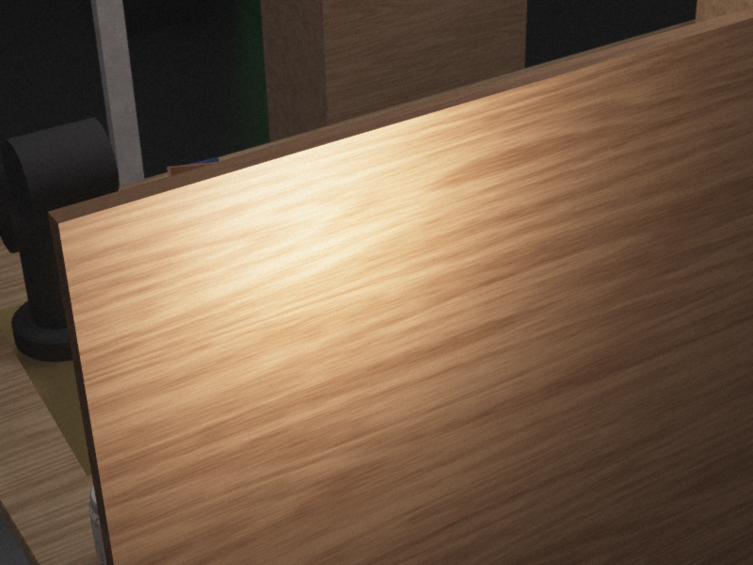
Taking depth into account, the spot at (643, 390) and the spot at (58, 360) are 78 cm apart.
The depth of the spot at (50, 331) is 181 cm.
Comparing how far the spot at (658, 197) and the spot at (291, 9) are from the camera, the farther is the spot at (291, 9).
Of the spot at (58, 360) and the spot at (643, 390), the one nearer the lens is the spot at (643, 390).
